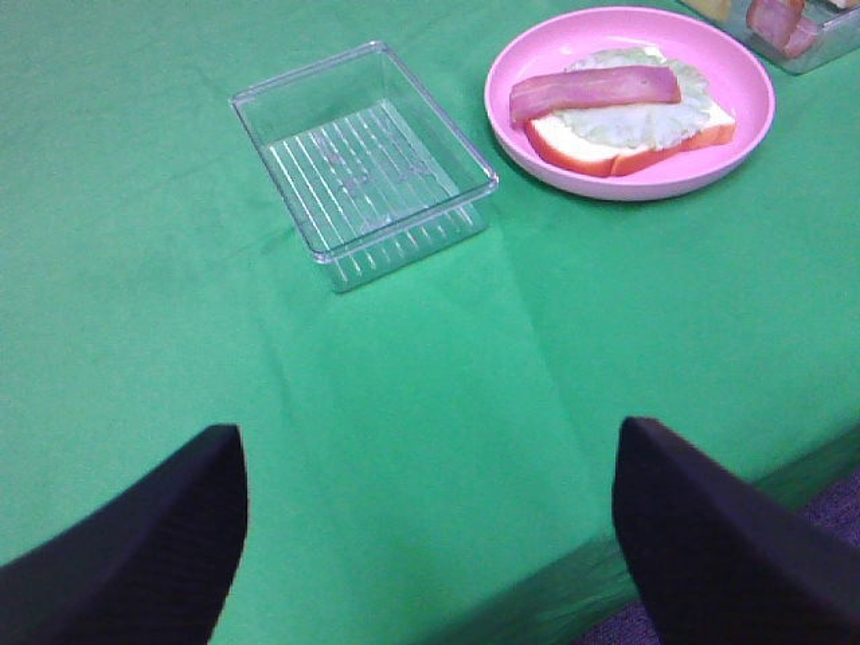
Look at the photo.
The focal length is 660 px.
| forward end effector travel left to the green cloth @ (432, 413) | 9.5 in. |
